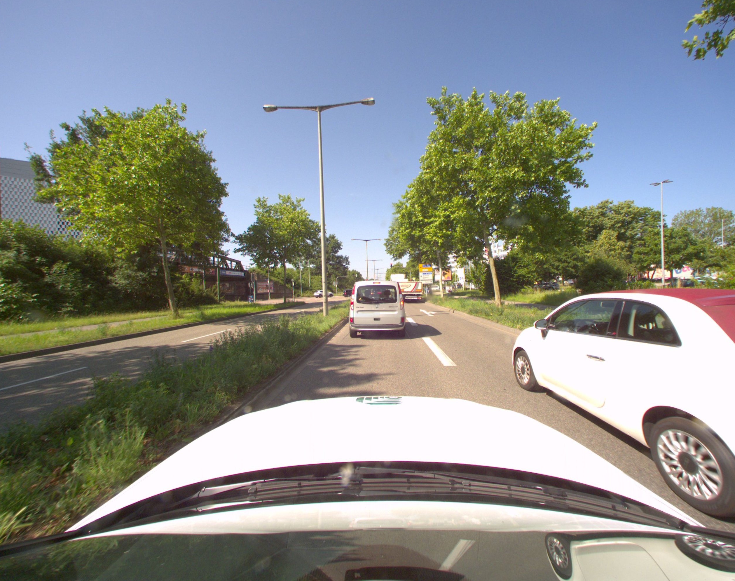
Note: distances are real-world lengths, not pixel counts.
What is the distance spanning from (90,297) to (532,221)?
101ft

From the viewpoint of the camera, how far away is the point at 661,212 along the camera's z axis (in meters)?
67.7

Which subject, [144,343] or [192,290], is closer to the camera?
[144,343]

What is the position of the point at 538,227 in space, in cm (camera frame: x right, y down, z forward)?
(833, -303, 1355)

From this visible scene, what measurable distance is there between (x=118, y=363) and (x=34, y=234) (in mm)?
24948

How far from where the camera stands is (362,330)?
8.18 m

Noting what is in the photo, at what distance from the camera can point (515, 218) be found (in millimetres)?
13079

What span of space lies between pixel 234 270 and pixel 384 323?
59.2 meters

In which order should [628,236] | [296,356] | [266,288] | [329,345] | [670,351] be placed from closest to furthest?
[670,351] → [296,356] → [329,345] → [266,288] → [628,236]

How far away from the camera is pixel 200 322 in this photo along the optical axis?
50.4ft

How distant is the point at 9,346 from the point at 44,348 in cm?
67

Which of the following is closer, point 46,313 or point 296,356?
point 296,356

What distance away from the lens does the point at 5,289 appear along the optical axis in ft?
57.6

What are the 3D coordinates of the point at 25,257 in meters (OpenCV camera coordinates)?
(-24.72, -2.34, 21.16)

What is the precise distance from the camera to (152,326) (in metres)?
13.0

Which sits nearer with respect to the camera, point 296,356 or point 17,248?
point 296,356

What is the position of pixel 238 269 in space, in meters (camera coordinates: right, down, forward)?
(-27.74, -4.46, 61.95)

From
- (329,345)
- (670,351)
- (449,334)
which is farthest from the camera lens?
(449,334)

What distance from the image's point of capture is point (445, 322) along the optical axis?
12.7 meters

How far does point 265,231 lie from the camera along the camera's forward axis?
100ft

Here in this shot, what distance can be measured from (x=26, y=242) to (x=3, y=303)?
8120 mm

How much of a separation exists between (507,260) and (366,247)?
25.6 meters

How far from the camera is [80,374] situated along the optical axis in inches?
234
